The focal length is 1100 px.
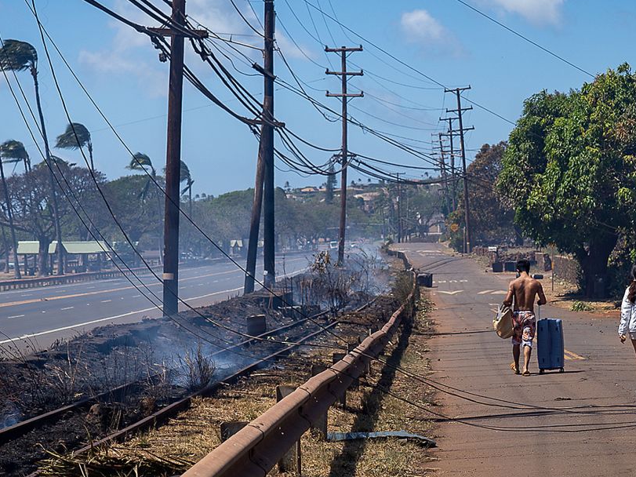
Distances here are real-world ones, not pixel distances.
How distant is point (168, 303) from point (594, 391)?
1294cm

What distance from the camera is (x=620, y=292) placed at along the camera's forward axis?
43.3 metres

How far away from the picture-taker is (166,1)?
15403mm

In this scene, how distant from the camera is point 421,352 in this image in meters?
22.5

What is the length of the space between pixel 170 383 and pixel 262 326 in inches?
411

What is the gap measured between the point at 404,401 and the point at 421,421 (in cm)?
167

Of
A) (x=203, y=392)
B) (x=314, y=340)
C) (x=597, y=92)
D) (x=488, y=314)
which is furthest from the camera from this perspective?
(x=597, y=92)

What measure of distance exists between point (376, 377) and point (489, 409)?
3466 mm

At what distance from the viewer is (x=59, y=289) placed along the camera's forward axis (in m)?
65.4

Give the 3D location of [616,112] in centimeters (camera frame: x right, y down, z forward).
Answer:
(1153, -486, 4209)

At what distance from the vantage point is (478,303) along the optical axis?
42585 mm

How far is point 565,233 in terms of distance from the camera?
142ft

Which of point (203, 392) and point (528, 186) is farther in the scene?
point (528, 186)

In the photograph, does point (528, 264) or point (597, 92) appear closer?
point (528, 264)

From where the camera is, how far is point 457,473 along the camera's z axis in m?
8.82

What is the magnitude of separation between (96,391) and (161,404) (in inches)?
47.4

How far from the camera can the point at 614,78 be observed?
44005 millimetres

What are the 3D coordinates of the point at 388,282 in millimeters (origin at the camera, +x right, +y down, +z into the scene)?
(3321, 2043, 51714)

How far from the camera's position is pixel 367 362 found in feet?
48.2

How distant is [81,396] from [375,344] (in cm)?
465

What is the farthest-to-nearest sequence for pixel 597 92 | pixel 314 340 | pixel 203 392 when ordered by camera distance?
pixel 597 92
pixel 314 340
pixel 203 392

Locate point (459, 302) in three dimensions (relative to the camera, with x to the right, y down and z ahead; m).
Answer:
(5.65, 2.54, 43.74)

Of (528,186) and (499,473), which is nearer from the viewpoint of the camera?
(499,473)
